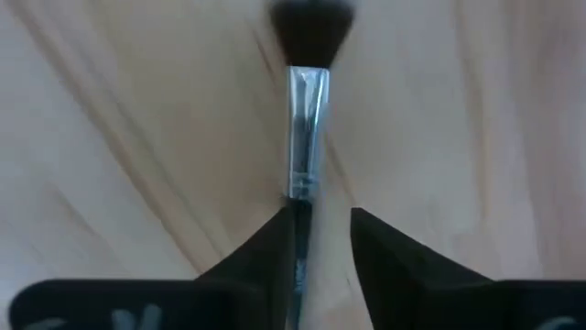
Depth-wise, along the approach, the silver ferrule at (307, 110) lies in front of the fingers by 1.0cm.
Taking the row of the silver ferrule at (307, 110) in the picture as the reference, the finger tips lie below it.
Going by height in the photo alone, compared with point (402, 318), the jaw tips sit higher.
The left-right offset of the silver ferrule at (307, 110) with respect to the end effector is 0.6cm to the left.
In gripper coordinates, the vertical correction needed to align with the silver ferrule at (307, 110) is 3.7cm up.
